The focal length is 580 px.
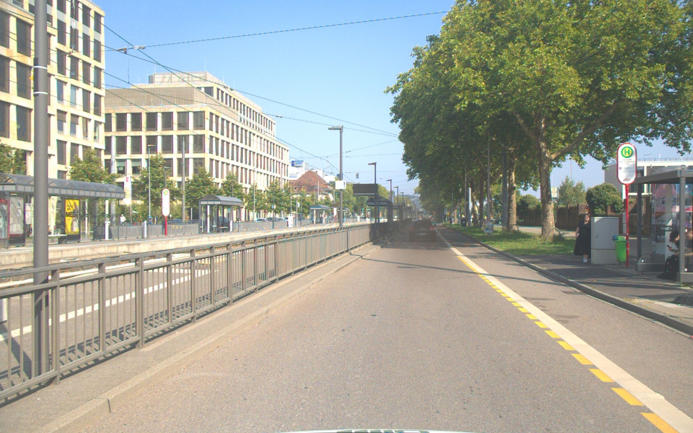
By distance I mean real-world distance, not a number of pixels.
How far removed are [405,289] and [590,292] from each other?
428cm

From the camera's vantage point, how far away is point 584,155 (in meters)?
47.5

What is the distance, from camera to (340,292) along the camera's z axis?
12062mm

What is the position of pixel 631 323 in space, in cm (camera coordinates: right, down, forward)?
(433, 164, 905)

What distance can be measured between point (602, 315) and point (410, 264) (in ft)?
34.2

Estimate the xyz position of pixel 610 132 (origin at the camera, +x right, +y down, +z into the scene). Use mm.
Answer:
(16070, -4793, 36226)

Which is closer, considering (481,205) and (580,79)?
(580,79)

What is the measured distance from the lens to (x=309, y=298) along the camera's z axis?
36.4 ft

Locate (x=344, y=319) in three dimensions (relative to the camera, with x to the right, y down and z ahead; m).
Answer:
(-0.11, 1.56, 8.94)

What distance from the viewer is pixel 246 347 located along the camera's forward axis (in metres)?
6.88

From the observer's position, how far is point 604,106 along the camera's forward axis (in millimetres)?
31854

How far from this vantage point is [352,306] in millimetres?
10214

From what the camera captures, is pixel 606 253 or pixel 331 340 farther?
pixel 606 253

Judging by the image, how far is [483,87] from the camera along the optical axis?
25591 mm

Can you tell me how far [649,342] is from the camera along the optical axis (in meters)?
7.65

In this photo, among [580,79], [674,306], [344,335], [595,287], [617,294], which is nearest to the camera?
[344,335]

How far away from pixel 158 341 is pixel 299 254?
23.7ft

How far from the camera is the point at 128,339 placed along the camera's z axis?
6.45 metres

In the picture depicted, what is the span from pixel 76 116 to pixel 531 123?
63.8m

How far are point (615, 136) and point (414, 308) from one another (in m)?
30.6

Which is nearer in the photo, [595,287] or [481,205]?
[595,287]

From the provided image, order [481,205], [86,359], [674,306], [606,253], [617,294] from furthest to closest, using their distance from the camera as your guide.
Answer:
[481,205] > [606,253] > [617,294] > [674,306] > [86,359]

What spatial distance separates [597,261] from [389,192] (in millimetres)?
38852
